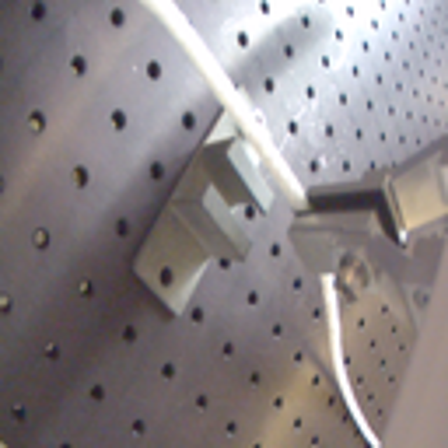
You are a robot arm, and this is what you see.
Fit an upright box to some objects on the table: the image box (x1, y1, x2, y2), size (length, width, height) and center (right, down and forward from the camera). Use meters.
- metal bracket: [133, 116, 273, 315]; [0.072, 0.030, 0.029]; [-0.005, -0.005, 0.162] m

